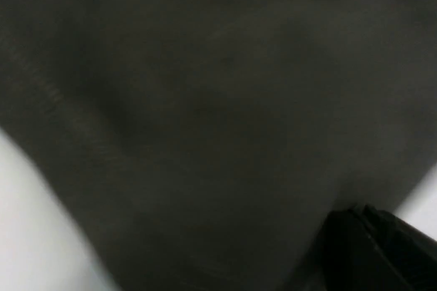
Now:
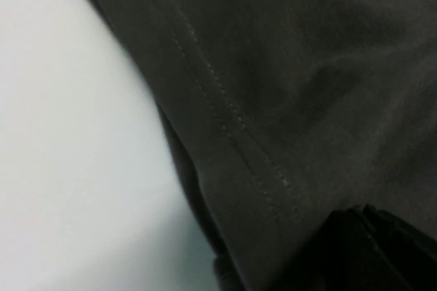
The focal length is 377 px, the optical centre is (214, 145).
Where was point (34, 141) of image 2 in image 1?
out of view
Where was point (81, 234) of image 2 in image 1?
out of view
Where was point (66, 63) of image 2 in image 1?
out of view
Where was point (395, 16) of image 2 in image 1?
out of view
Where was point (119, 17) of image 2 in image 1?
out of view
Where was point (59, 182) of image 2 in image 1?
out of view
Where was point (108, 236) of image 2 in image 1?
out of view
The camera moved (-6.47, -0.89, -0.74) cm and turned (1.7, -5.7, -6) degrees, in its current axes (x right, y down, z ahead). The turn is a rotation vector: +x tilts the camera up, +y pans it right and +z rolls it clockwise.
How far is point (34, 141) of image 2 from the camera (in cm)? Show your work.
Match in image 1: out of view, so can't triangulate
Depth by eye ~ 14.5 cm
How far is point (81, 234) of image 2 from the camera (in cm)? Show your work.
Match in image 1: out of view, so can't triangulate
Depth by eye ~ 14.7 cm
